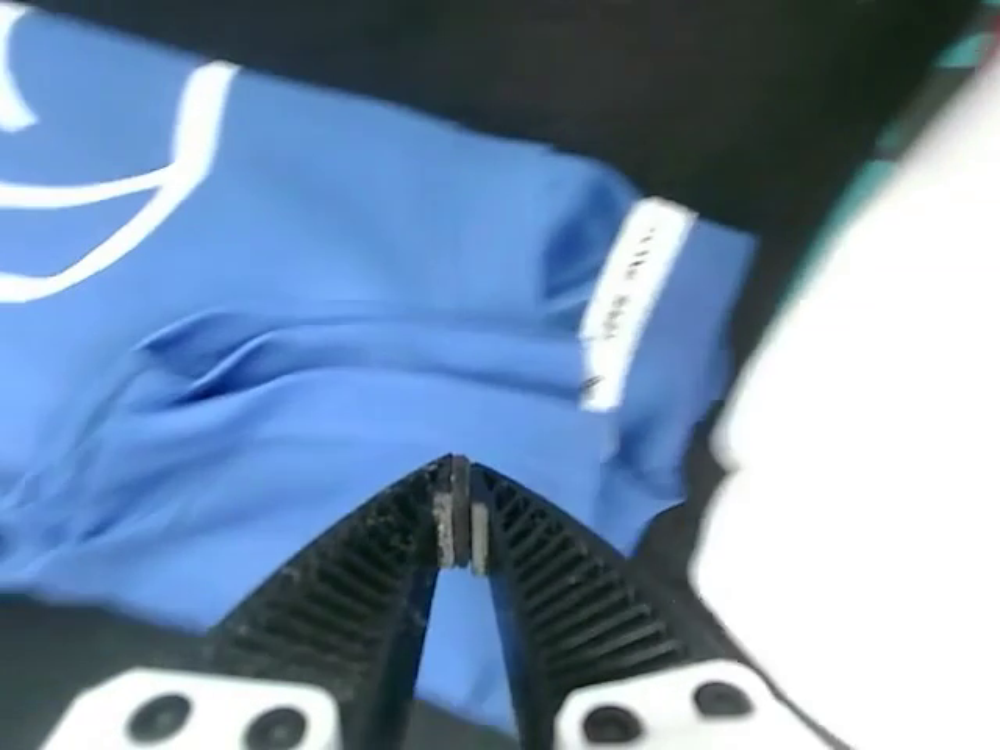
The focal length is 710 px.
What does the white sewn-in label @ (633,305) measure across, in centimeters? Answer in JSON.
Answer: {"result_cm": 1.4}
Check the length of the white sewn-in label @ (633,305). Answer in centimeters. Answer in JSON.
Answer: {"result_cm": 5.1}
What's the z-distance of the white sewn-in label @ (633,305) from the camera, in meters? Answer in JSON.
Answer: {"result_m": 0.163}
